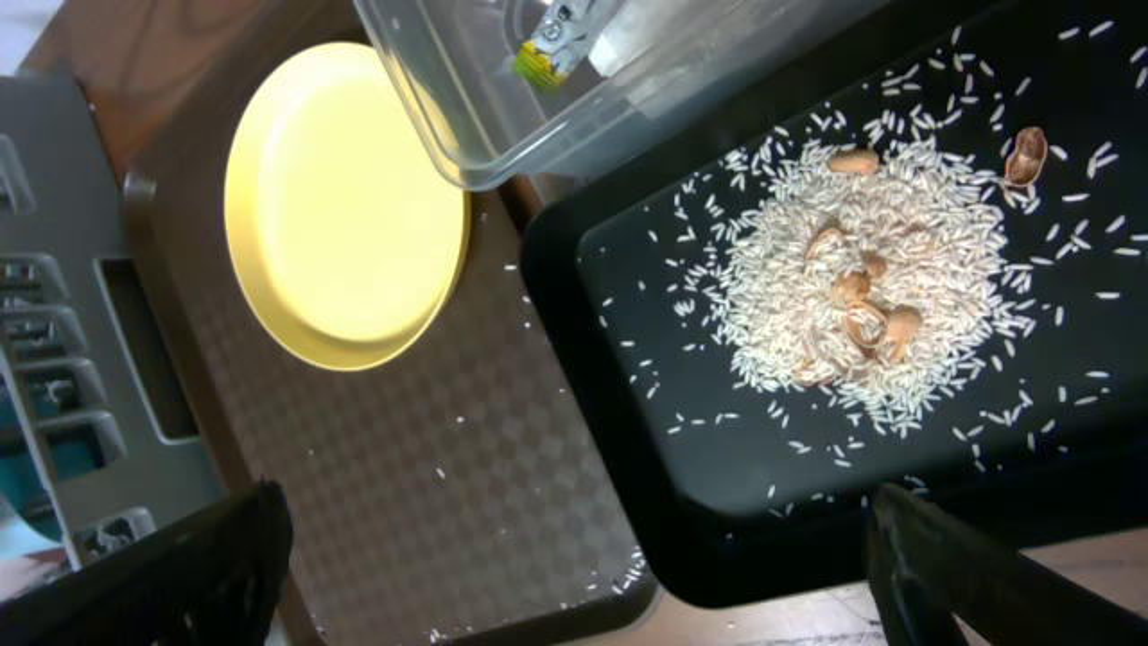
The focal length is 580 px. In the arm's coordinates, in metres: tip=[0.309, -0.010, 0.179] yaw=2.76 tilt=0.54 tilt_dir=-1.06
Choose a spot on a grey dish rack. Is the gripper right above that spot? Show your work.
Grey dish rack: at (81, 386)
Spot straight below the gripper: (743, 361)
Gap right in the image ≈ -0.416 m
Gap up in the image ≈ -0.041 m
Image right, in the arm's axes = (cos(yaw), sin(yaw)) = (cos(2.76), sin(2.76)) = (-0.928, 0.372)
Image up, in the arm's axes = (-sin(yaw), cos(yaw)) = (-0.372, -0.928)
Move = gap right · image right + gap up · image up = -0.416 · (-0.928, 0.372) + (-0.041) · (-0.372, -0.928) = (0.401, -0.117) m
New position = tip + move = (0.309, -0.010) + (0.401, -0.117) = (0.710, -0.127) m
Distance to move = √(0.401² + (-0.117)²) = 0.418 m
Lined up (within 0.02 m)? 0.418 ≥ 0.02, so no
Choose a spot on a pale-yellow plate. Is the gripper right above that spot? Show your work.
Pale-yellow plate: at (345, 212)
Spot straight below the gripper: (743, 361)
Gap right in the image ≈ -0.236 m
Gap up in the image ≈ 0.072 m
Image right, in the arm's axes = (cos(yaw), sin(yaw)) = (cos(2.76), sin(2.76)) = (-0.928, 0.372)
Image up, in the arm's axes = (-sin(yaw), cos(yaw)) = (-0.372, -0.928)
Move = gap right · image right + gap up · image up = -0.236 · (-0.928, 0.372) + 0.072 · (-0.372, -0.928) = (0.192, -0.155) m
New position = tip + move = (0.309, -0.010) + (0.192, -0.155) = (0.501, -0.165) m
Distance to move = √(0.192² + (-0.155)²) = 0.247 m
Lined up (within 0.02 m)? 0.247 ≥ 0.02, so no
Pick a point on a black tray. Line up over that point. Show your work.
Black tray: at (730, 555)
Spot straight below the gripper: (743, 361)
Gap right in the image ≈ -0.002 m
Gap up in the image ≈ -0.091 m
Image right, in the arm's axes = (cos(yaw), sin(yaw)) = (cos(2.76), sin(2.76)) = (-0.928, 0.372)
Image up, in the arm's axes = (-sin(yaw), cos(yaw)) = (-0.372, -0.928)
Move = gap right · image right + gap up · image up = -0.002 · (-0.928, 0.372) + (-0.091) · (-0.372, -0.928) = (0.036, 0.084) m
New position = tip + move = (0.309, -0.010) + (0.036, 0.084) = (0.345, 0.074) m
Distance to move = √(0.036² + 0.084²) = 0.091 m
Lined up already (within 0.02 m)? 0.091 ≥ 0.02, so no
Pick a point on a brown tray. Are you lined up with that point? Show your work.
Brown tray: at (469, 555)
Spot straight below the gripper: (743, 361)
Gap right in the image ≈ -0.152 m
Gap up in the image ≈ -0.128 m
Image right, in the arm's axes = (cos(yaw), sin(yaw)) = (cos(2.76), sin(2.76)) = (-0.928, 0.372)
Image up, in the arm's axes = (-sin(yaw), cos(yaw)) = (-0.372, -0.928)
Move = gap right · image right + gap up · image up = -0.152 · (-0.928, 0.372) + (-0.128) · (-0.372, -0.928) = (0.189, 0.062) m
New position = tip + move = (0.309, -0.010) + (0.189, 0.062) = (0.498, 0.052) m
Distance to move = √(0.189² + 0.062²) = 0.199 m
Lined up (within 0.02 m)? 0.199 ≥ 0.02, so no
